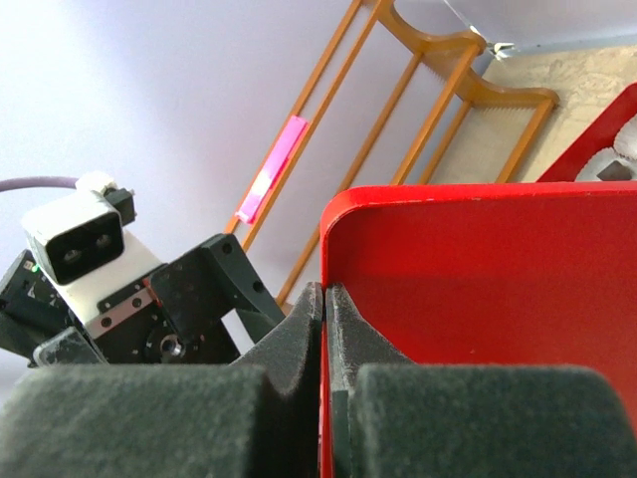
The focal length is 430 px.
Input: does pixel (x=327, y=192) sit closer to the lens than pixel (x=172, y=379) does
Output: no
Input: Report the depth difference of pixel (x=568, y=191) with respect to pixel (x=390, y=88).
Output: -63.6 cm
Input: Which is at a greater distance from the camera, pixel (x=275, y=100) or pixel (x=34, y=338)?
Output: pixel (x=275, y=100)
